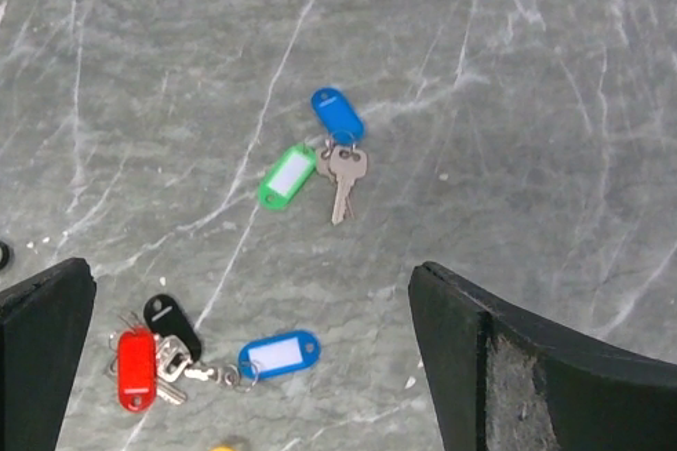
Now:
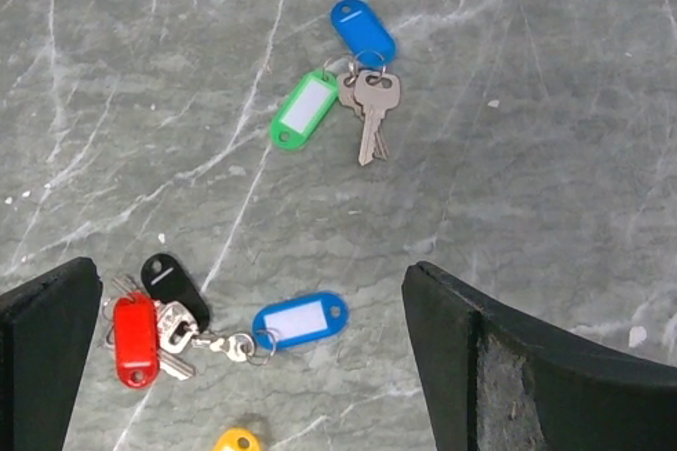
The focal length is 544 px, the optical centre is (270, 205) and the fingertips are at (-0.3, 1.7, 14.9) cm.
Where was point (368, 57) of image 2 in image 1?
[341, 135]
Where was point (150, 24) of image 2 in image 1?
[161, 101]
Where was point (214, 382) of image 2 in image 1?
[203, 408]
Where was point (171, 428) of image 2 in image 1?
[164, 448]
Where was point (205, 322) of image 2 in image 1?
[197, 354]
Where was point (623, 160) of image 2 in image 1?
[548, 227]
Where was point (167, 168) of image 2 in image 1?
[170, 222]
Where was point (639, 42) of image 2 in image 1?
[559, 131]
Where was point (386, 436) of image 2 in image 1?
out of view
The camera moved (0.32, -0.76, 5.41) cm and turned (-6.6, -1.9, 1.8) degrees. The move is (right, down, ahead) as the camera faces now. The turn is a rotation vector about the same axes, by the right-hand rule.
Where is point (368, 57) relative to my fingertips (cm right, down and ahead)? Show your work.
In image 1: (341, 135)
Lens distortion: small
Without the rotation = (341, 135) rotated by (6.6, 1.9, -1.8) degrees = (358, 67)
Disparity in x = 358 − 368 = -10 px
Pixels from centre = 358 − 270 = 88 px
Depth = (focal length × move right − pixels from centre × move ahead) / disparity = (544 × 0.32 − 88 × 5.41) / (-10) = (174.08 − 476.08) / (-10) = -302 / (-10) = 30.2 cm
Right of the camera = (x − centre x) × depth / focal length = (368 − 270) × 30.2 / 544 = 5.4 cm
Down from the camera = (y − centre y) × depth / focal length = (57 − 205) × 30.2 / 544 = -8.2 cm
Offset = (right, down, depth) − fingertips = (5.4, -8.2, 30.2) − (-0.3, 1.7, 14.9) = (5.7, -9.9, 15.3) cm
Between the fingers? no
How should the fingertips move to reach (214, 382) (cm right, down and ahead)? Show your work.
In image 1: (203, 408)
Lens distortion: small
Without the rotation = (203, 408) rotated by (6.6, 1.9, -1.8) degrees = (228, 340)
Disparity in y = 340 − 382 = -42 px
Pixels from centre = 340 − 205 = 135 px
Depth = (focal length × move down − pixels from centre × move ahead) / disparity = (544 × (-0.76) − 135 × 5.41) / (-42) = (-413.44 − 730.35) / (-42) = -1143.79 / (-42) = 27.2 cm
Right of the camera = (x − centre x) × depth / focal length = (214 − 270) × 27.2 / 544 = -2.8 cm
Down from the camera = (y − centre y) × depth / focal length = (382 − 205) × 27.2 / 544 = 8.8 cm
Offset = (right, down, depth) − fingertips = (-2.8, 8.8, 27.2) − (-0.3, 1.7, 14.9) = (-2.5, 7.1, 12.3) cm
Between the fingers? no
